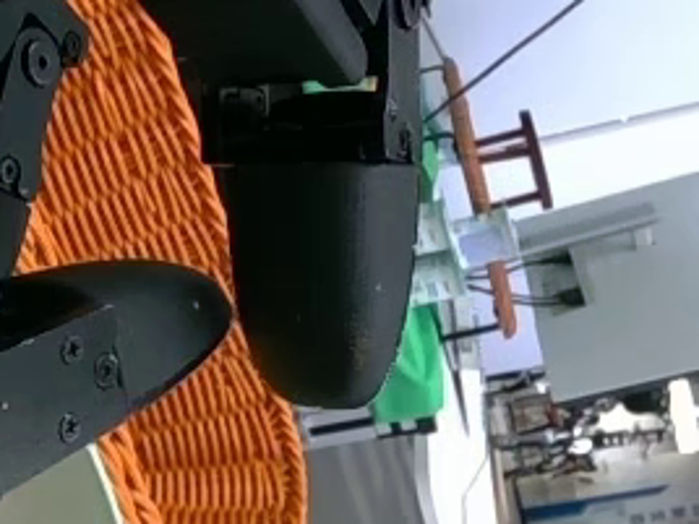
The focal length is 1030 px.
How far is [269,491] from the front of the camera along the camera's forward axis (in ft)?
1.583

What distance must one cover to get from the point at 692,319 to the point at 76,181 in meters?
1.136

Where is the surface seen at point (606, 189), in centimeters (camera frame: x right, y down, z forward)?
(55.1, -16.0, 224.3)

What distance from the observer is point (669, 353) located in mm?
1368

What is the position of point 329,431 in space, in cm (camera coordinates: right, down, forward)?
(-2.2, 17.5, 108.2)

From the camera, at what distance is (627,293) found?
149.0 centimetres

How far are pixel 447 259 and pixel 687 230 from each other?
686 mm

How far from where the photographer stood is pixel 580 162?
2203 millimetres

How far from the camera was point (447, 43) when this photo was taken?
205.4 centimetres

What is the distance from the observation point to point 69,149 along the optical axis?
42.9 centimetres

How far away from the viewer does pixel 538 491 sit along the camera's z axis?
5.508 meters

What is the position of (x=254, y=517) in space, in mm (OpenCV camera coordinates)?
(-44, 115, 471)

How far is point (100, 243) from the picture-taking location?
445mm

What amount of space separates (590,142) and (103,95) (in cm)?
186.0

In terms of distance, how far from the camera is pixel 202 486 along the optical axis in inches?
18.74
